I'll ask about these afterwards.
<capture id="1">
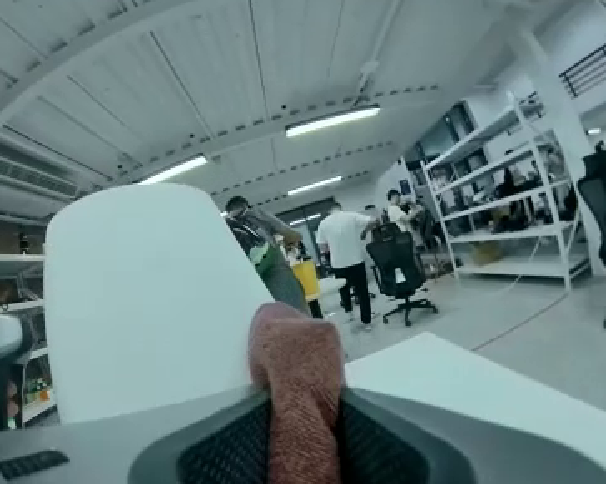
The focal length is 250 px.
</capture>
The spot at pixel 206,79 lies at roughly 2.10 m from the camera.
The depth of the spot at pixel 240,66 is 2.09 m.
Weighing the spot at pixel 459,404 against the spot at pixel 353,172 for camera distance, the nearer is the spot at pixel 459,404.
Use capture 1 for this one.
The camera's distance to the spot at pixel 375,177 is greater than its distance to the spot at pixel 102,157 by 2.95 m.
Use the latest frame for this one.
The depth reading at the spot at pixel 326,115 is 2.86 m.
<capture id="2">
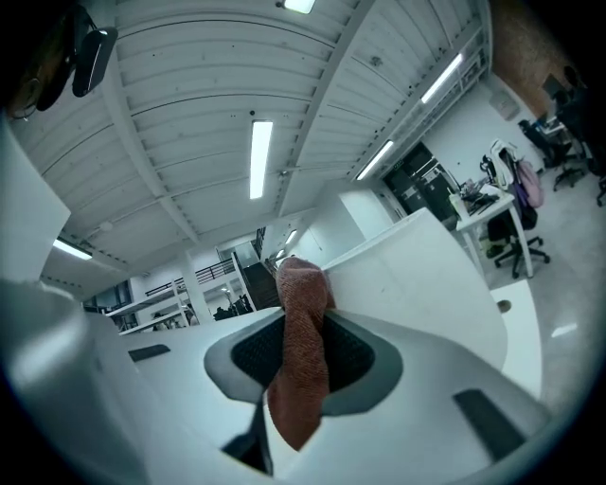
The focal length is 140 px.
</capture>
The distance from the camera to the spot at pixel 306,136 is 1.76 m.
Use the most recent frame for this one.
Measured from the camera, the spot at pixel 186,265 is 2.51 m away.
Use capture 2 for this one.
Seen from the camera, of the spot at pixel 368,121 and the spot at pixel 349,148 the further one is the spot at pixel 349,148.
